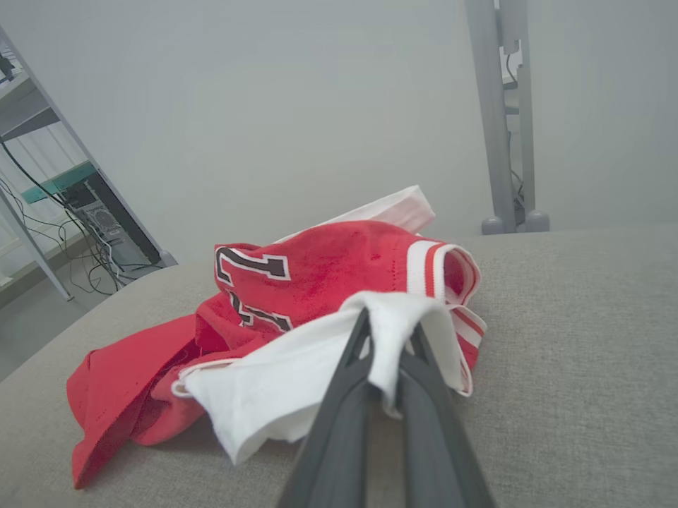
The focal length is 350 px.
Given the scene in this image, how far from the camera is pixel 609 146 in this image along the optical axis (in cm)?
42.7

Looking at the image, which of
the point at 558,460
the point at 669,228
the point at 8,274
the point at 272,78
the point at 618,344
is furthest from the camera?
the point at 8,274

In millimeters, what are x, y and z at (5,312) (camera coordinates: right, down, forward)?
(-1404, 249, 1571)

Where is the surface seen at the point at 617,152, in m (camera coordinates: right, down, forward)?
(0.381, -0.141, 0.426)

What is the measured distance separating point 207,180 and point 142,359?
561 millimetres

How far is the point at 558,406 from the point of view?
169 mm

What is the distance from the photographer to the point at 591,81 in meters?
0.401

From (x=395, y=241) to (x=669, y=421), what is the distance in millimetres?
157

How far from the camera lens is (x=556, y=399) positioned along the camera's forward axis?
0.172 metres

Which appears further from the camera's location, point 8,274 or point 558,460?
point 8,274

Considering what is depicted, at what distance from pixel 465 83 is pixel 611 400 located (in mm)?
453

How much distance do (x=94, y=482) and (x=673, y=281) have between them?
433 millimetres

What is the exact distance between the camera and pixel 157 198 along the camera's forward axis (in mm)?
839

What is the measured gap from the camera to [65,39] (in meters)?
0.686

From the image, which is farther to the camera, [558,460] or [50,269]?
[50,269]

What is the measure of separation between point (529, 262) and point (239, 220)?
64.8cm

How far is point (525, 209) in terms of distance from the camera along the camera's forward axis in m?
0.537

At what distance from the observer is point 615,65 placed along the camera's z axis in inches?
14.93

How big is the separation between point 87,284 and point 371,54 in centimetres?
142.4

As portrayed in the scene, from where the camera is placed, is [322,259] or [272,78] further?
[272,78]

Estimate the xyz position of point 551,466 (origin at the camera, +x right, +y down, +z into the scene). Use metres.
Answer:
(0.099, 0.101, 0.150)

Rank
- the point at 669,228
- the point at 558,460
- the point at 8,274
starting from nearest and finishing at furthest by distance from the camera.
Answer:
the point at 558,460 → the point at 669,228 → the point at 8,274

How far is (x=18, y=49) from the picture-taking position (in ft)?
2.453
